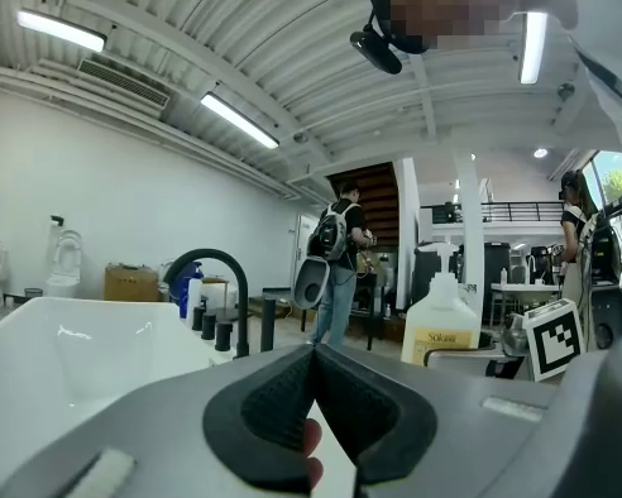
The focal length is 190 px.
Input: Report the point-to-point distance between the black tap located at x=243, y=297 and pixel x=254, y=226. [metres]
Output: 3.53 metres
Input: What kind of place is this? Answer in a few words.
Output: A large indoor workshop-like room
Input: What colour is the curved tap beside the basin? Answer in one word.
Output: Black
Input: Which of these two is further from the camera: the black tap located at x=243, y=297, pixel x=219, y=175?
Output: pixel x=219, y=175
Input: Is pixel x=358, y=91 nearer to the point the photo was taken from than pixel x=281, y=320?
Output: yes
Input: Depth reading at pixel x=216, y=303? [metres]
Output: 2.39 metres
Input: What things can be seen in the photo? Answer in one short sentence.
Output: There is a white basin, a curved tap, a pump bottle, a toilet, a cardboard box, a black-and-white square marker and people wearing backpacks.
